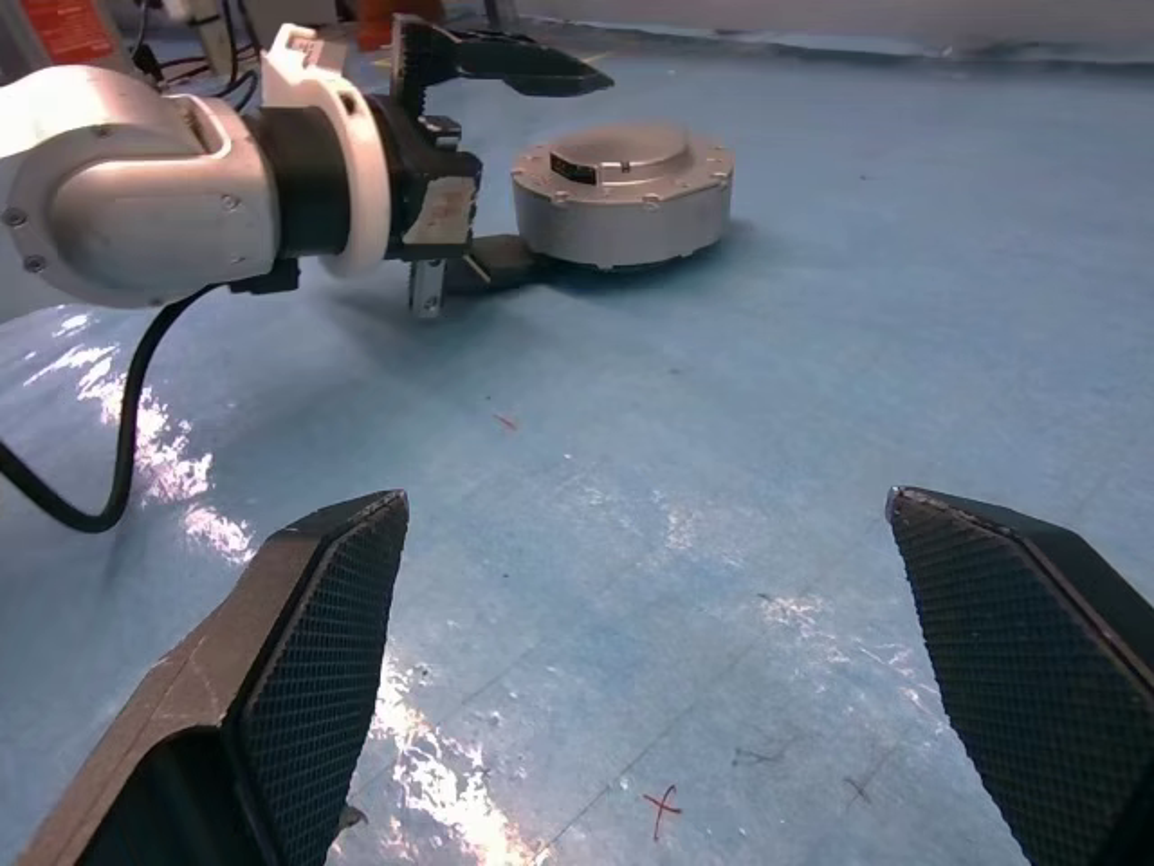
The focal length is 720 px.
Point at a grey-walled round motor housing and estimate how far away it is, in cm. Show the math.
Location: (626, 193)
Opposite edges: (514, 196), (731, 196)
Apparent size = 731 - 514 = 217 px
Actual size: about 9.7 cm
Depth = focal length * actual size / apparent size = 720 * 9.7 / 217 = 32.2 cm
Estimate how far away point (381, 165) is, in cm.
23.5
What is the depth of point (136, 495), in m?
0.258
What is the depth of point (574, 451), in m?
0.249
